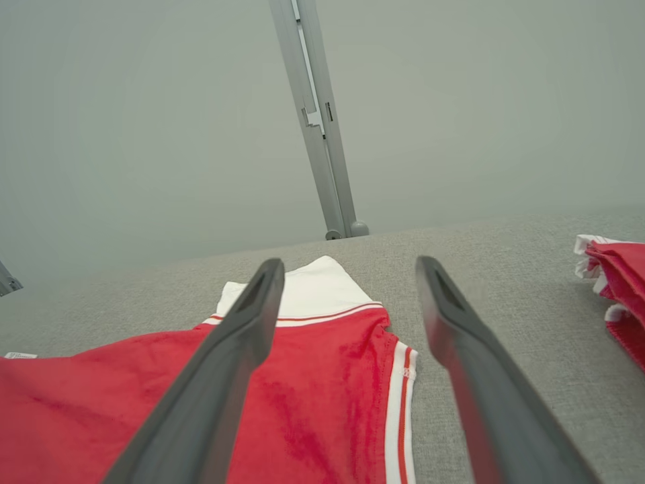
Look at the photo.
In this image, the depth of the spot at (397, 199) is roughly 72 cm.
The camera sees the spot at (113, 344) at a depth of 31 cm.
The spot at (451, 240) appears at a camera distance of 37 cm.
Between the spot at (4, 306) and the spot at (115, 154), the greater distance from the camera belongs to the spot at (115, 154).
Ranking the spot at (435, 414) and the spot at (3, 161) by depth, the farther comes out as the spot at (3, 161).
